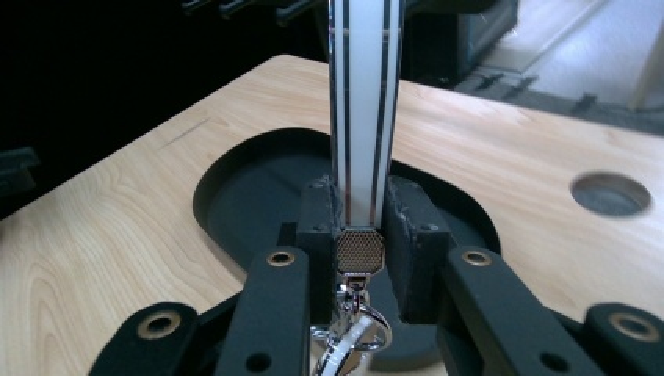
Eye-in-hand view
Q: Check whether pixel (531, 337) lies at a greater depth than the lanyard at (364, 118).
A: no
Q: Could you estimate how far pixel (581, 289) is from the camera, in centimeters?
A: approx. 21.8 cm
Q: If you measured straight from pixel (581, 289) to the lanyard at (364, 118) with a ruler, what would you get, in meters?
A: approx. 0.219 m
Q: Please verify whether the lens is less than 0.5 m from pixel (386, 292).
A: yes
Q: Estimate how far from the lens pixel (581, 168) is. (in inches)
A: approx. 11.2 in
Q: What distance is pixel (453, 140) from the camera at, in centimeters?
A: approx. 34.9 cm
